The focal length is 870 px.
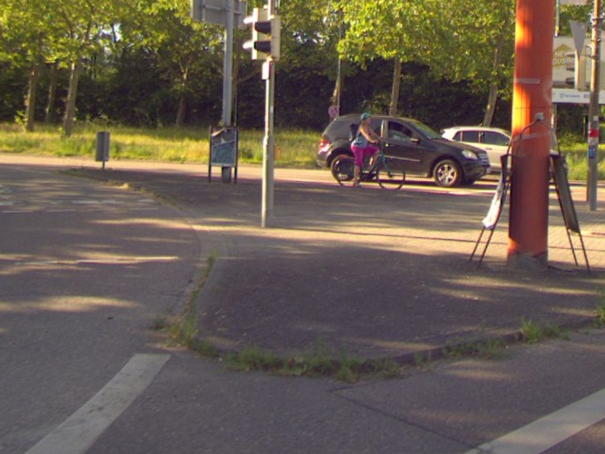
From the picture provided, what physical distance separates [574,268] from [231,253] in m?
3.75

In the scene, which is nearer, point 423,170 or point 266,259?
point 266,259

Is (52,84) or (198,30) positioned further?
(52,84)

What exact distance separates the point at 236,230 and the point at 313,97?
55013mm

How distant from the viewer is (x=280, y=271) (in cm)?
851

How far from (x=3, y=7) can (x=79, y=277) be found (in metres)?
30.7

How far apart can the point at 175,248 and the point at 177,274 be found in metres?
1.69

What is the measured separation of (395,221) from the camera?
13.4 metres

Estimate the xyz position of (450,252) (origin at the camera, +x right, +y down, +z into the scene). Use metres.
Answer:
(1.77, 0.29, 10.50)

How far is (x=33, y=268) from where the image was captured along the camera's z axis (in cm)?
879

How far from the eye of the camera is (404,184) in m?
21.0

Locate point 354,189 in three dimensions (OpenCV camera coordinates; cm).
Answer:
(109, -76, 1821)

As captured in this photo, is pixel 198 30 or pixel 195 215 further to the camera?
pixel 198 30

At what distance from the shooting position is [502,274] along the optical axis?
8.88m

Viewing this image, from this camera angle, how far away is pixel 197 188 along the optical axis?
56.8ft

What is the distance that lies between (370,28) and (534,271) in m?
21.6

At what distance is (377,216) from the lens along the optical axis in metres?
14.0

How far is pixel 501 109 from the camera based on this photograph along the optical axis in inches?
2358

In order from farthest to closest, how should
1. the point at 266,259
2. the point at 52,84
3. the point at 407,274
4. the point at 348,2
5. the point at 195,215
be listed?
1. the point at 52,84
2. the point at 348,2
3. the point at 195,215
4. the point at 266,259
5. the point at 407,274

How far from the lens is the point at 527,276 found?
8878 millimetres

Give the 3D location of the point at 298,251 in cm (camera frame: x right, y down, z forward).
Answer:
(-5, 27, 1017)

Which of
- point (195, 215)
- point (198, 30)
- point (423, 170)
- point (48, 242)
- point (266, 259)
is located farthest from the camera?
point (198, 30)

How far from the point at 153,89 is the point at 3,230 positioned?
63.7 meters
